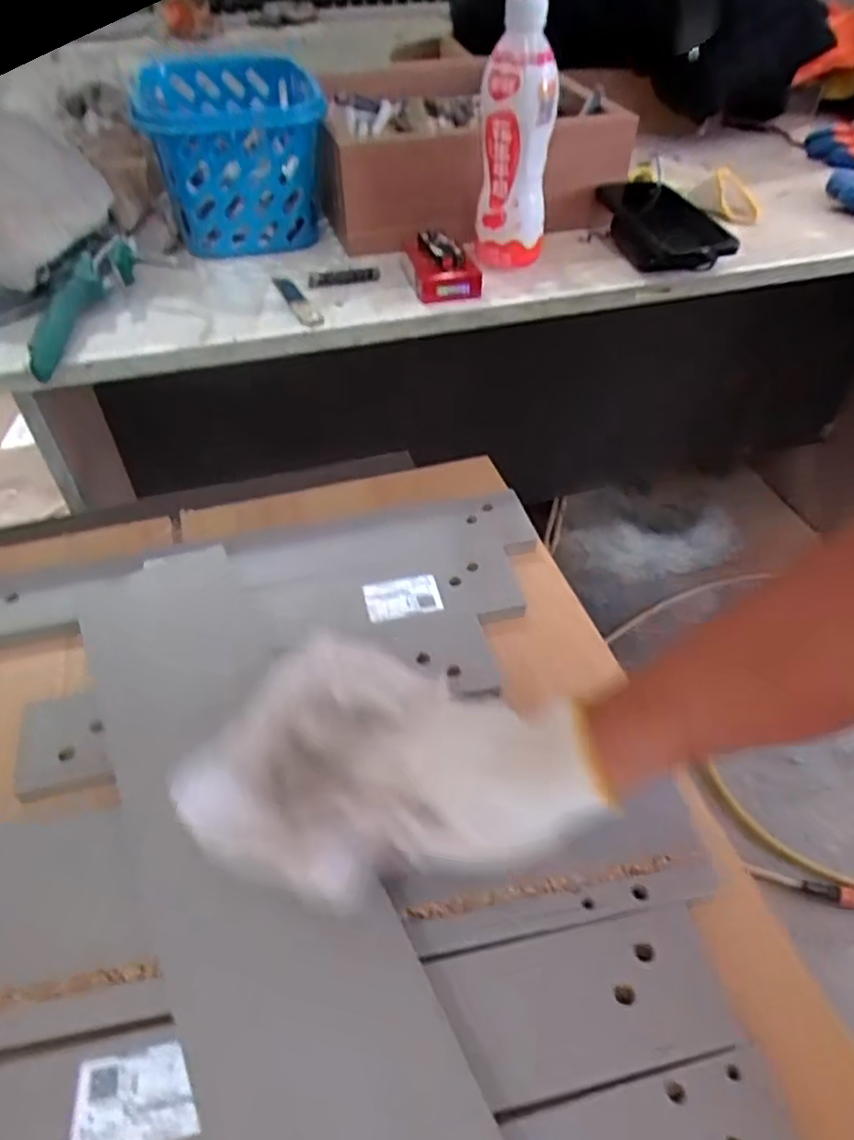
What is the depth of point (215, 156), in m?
0.664
